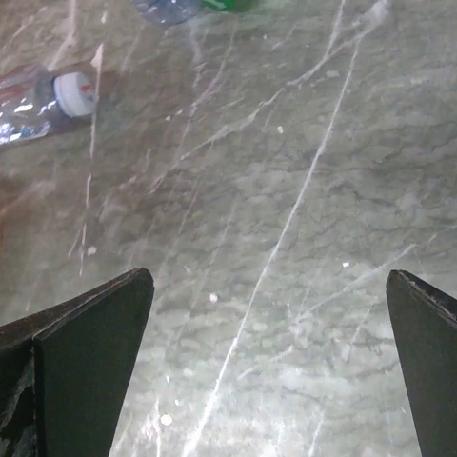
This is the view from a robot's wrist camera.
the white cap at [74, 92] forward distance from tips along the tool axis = 7.7 inches
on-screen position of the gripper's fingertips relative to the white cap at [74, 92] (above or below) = below
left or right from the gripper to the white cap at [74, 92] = left
